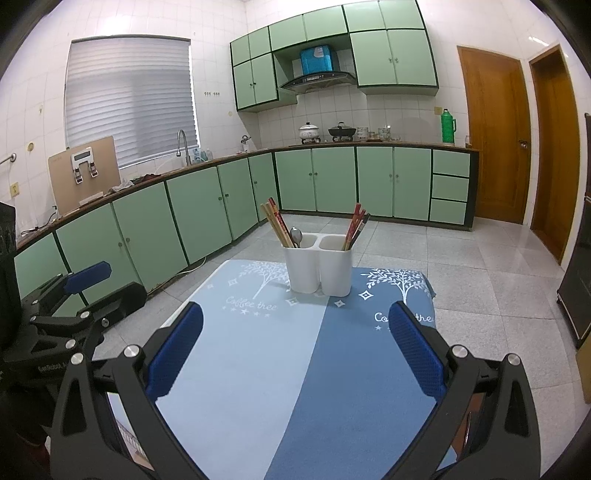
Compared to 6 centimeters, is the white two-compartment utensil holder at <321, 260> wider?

Yes

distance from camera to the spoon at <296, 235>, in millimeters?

524 millimeters

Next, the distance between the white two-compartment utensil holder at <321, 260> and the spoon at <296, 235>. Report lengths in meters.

0.094 meters

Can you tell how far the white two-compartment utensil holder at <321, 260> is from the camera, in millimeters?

466 millimeters

